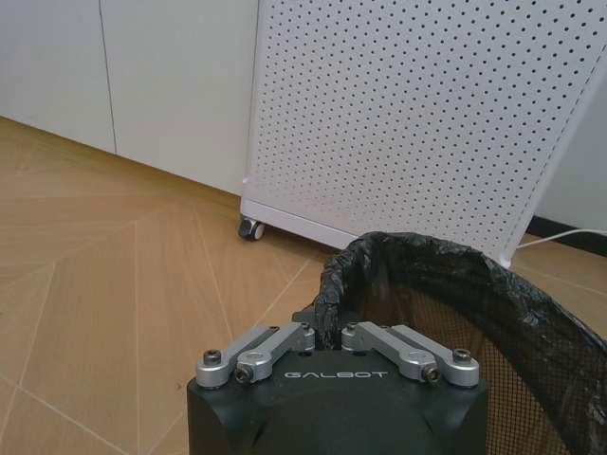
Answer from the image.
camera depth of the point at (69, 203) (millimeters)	891
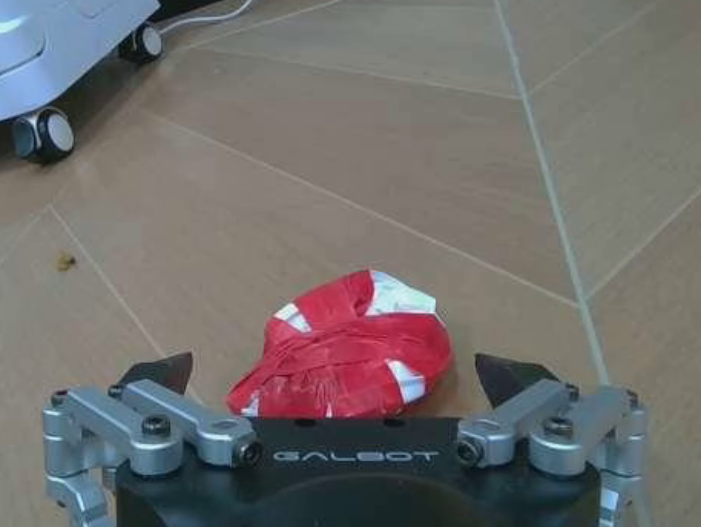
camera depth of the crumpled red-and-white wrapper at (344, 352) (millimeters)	226
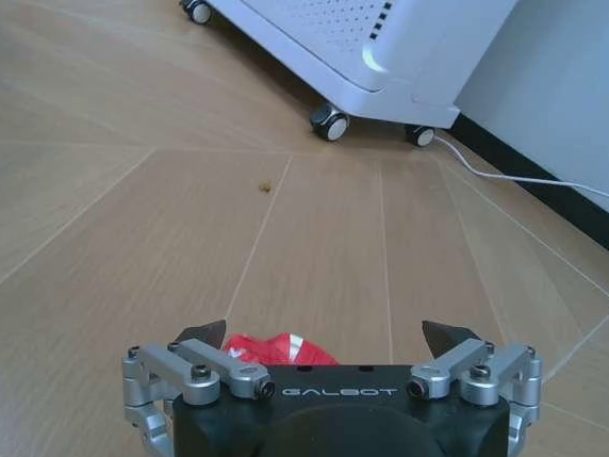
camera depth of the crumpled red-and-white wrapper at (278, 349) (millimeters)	264
